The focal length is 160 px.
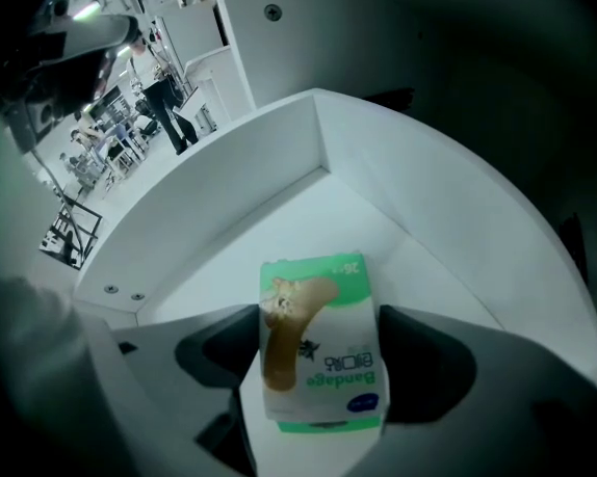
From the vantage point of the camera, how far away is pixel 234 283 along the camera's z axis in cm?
13.1

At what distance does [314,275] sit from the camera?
9.2 cm

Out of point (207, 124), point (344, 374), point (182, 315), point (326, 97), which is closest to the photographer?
point (344, 374)

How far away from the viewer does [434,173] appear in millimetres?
66

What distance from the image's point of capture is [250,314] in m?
0.08

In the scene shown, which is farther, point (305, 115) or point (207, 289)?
point (207, 289)

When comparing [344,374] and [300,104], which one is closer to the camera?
[344,374]

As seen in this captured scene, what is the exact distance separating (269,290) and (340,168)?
0.421 feet

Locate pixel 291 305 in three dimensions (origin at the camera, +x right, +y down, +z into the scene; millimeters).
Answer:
(-4, 38, 86)

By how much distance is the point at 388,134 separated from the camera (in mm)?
76

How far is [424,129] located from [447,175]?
0.094ft

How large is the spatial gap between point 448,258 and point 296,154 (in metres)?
0.16

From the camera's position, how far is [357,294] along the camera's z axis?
0.08 m

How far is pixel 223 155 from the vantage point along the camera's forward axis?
10.1 centimetres

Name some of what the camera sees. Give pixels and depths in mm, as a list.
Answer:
- small green-and-white bandage box (317, 344): 73 mm
- open white drawer (395, 193): 104 mm

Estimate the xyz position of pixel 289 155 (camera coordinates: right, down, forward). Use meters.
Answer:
(-0.009, -0.078, 0.136)

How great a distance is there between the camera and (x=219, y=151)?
9.8cm
